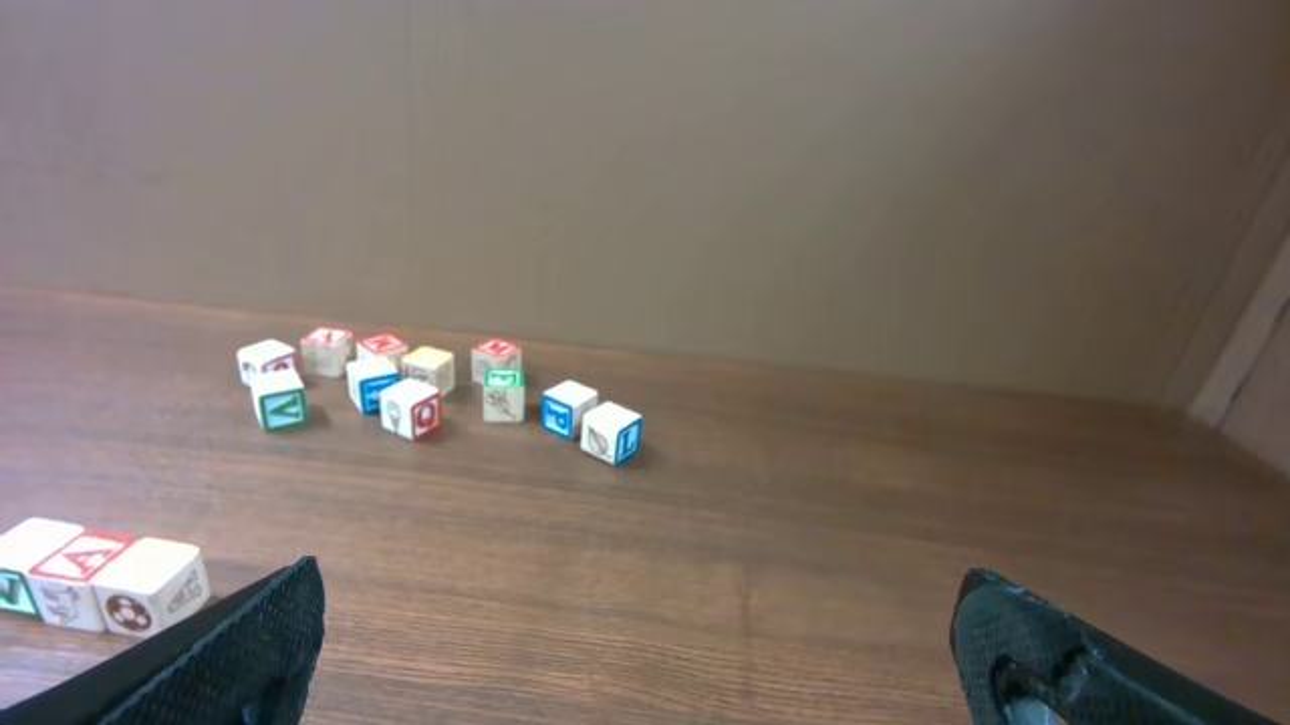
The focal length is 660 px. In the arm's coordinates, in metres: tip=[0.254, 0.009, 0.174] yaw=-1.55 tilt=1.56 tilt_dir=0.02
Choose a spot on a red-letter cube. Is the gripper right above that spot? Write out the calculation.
Red-letter cube: pixel (81, 574)
Going straight down, the gripper lands: below the image
Gap right in the image ≈ -0.232 m
Gap up in the image ≈ 0.150 m
Image right, in the arm's axes = (cos(yaw), sin(yaw)) = (cos(-1.55), sin(-1.55)) = (0.021, -1.000)
Image up, in the arm's axes = (-sin(yaw), cos(yaw)) = (1.000, 0.021)
Move = gap right × image right + gap up × image up = -0.232 × (0.021, -1.000) + 0.150 × (1.000, 0.021) = (0.145, 0.235) m
Target = tip + move = (0.254, 0.009) + (0.145, 0.235) = (0.399, 0.244) m
Distance to move = √(0.145² + 0.235²) = 0.276 m
Lined up (within 0.02 m)? 0.276 ≥ 0.02, so no
